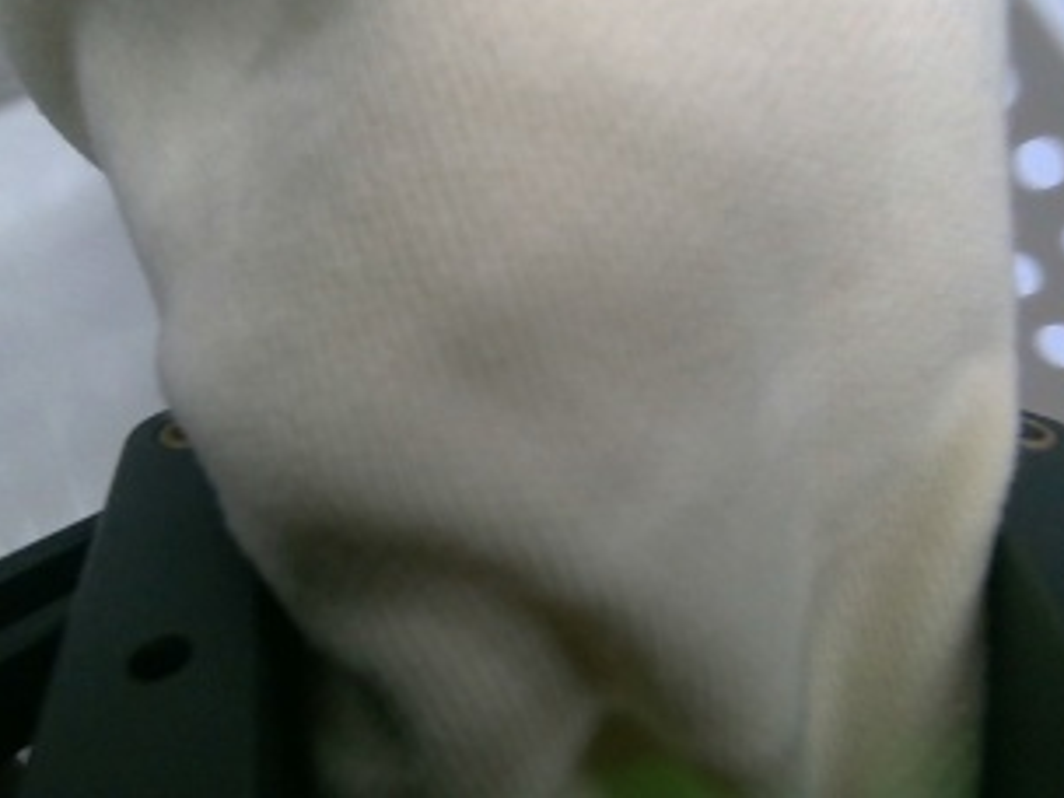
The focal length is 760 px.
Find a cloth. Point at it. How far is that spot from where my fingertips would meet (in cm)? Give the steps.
Where the fingertips would meet: pixel (548, 345), depth ≈ 10.8 cm
Cloth: pixel (561, 309), depth ≈ 5.3 cm
Ahead = object depth - fingertip depth = 5.3 - 10.8 = -5.5 cm
Right of the fingertips ≈ -0.1 cm
Down from the fingertips ≈ 0.0 cm
Distance = √(ahead² + right² + down²) = √((-5.5)² + (-0.1)² + 0.0²) = 5.5 cm
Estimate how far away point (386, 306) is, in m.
0.053
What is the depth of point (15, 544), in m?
0.152
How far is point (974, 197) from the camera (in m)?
0.063
